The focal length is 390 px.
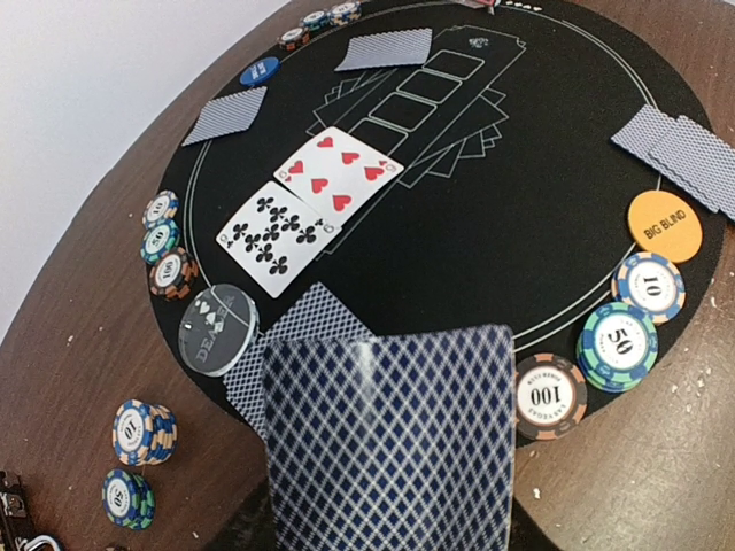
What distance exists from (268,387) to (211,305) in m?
0.200

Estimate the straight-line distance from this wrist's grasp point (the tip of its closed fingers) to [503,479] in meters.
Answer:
0.043

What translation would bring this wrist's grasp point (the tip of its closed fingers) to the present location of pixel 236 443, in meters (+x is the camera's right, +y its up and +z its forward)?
(-0.084, -0.039, 0.111)

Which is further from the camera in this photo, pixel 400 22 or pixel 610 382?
pixel 400 22

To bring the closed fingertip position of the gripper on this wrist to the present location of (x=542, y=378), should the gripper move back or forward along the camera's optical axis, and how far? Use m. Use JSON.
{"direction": "forward", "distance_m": 0.069}

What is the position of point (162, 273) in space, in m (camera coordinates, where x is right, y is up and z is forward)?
(-0.160, 0.010, 0.257)

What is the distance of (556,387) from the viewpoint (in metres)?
0.158

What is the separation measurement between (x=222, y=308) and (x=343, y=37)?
31.3cm

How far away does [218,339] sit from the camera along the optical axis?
0.225 meters

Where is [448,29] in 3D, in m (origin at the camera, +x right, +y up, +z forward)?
(0.069, 0.250, 0.314)

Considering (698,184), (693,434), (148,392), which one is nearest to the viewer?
(693,434)

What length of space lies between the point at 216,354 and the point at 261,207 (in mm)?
111

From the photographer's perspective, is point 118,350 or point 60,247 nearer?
point 118,350

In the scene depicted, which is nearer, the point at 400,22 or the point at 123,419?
the point at 123,419

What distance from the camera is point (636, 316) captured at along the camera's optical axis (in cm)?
15.9

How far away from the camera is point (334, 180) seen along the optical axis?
0.259 m

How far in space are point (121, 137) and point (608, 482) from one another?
0.580 meters

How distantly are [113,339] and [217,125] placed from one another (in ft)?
0.733

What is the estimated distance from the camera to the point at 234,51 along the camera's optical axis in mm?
436

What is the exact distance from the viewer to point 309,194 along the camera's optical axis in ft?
0.858

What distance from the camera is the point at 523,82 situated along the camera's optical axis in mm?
257

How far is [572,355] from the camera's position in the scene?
17.1 cm

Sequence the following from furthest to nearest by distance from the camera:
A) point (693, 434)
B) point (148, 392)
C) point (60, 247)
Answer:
point (60, 247) → point (148, 392) → point (693, 434)

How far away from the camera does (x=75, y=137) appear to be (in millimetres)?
347

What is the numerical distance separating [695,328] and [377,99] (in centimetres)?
27.7

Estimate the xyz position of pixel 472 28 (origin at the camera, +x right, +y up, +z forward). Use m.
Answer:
(0.091, 0.248, 0.306)

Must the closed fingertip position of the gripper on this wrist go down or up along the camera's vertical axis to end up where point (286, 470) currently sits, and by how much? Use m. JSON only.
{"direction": "up", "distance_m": 0.022}
